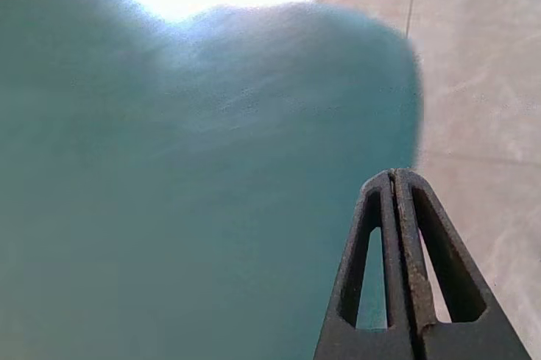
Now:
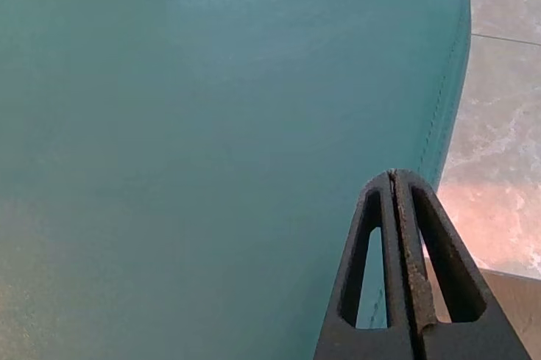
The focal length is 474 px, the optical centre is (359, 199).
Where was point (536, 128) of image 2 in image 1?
[520, 260]
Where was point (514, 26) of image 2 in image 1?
[487, 143]
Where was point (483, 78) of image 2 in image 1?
[459, 204]
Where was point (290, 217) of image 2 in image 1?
out of view
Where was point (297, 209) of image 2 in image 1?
out of view
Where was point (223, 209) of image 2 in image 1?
out of view
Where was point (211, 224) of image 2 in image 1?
out of view
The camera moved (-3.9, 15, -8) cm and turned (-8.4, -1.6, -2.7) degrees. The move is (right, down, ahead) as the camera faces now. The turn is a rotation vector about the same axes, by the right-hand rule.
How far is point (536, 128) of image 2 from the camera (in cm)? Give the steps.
In image 1: (520, 260)
Lens distortion: small
Corrected for the turn = (520, 260) rotated by (8.4, 1.6, 2.7) degrees = (532, 198)
Shift in y = 198 - 128 = 70 px
Pixels from centre = 198 - 199 = -1 px
Depth = (focal length · move down - pixels from centre · move ahead) / shift = (474 · 15 - (-1) · (-8)) / 70 = (7110 - 8) / 70 = 7102 / 70 = 101.5 cm
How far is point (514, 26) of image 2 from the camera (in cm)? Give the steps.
In image 1: (487, 143)
Lens distortion: small
Corrected for the turn = (487, 143) rotated by (8.4, 1.6, 2.7) degrees = (509, 77)
Shift in y = 77 - 26 = 51 px
Pixels from centre = 77 - 199 = -122 px
Depth = (focal length · move down - pixels from centre · move ahead) / shift = (474 · 15 - (-122) · (-8)) / 51 = (7110 - 976) / 51 = 6134 / 51 = 120.3 cm
